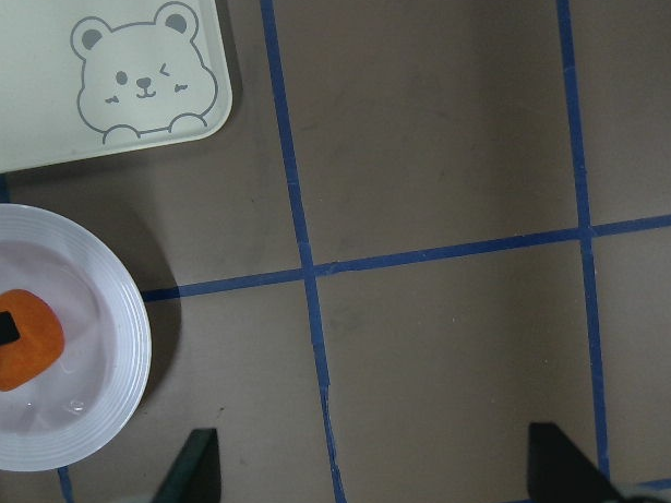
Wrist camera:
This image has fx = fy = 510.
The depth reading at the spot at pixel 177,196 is seventeen inches.
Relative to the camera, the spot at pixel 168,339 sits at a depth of seventeen inches.
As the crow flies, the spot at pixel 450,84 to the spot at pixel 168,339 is thirteen inches.
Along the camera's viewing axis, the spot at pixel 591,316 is seventeen inches out.
